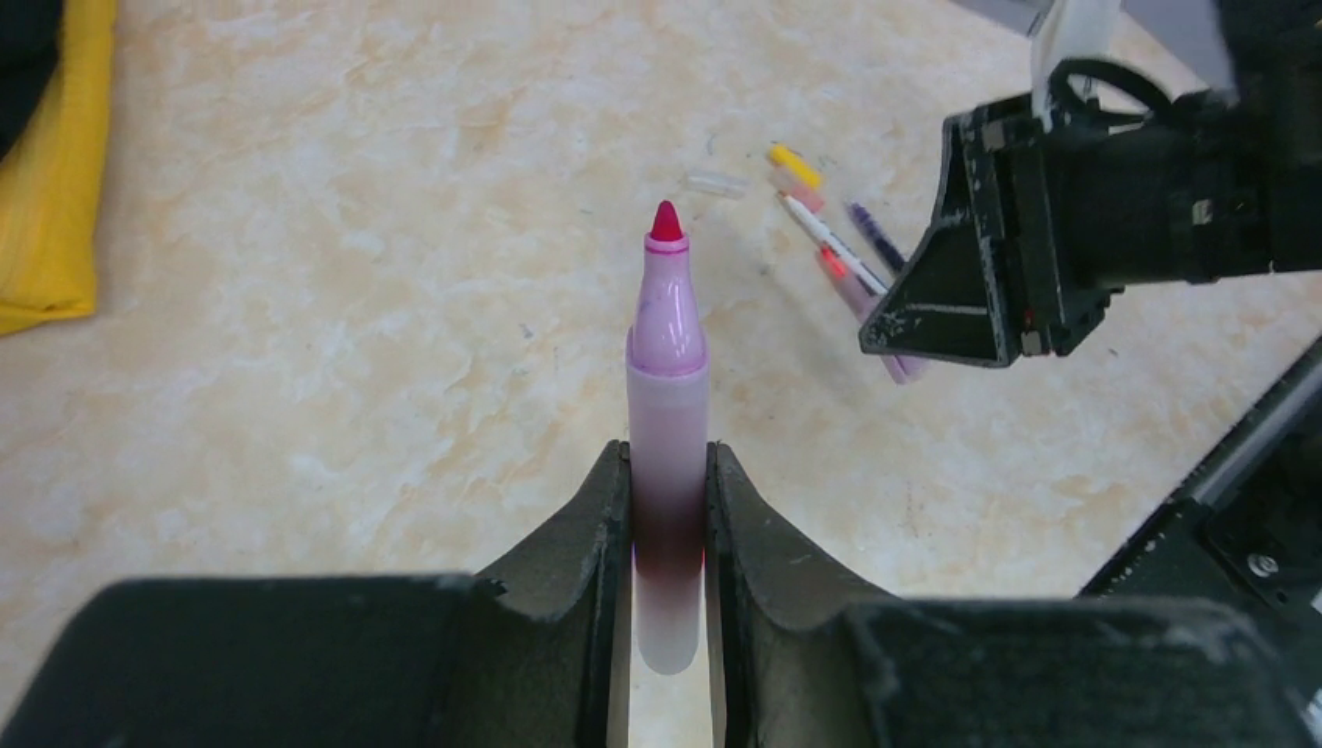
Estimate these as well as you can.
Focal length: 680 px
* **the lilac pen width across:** 1.3 cm
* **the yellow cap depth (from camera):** 45.7 cm
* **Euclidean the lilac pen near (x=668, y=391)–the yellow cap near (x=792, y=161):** 38.6 cm
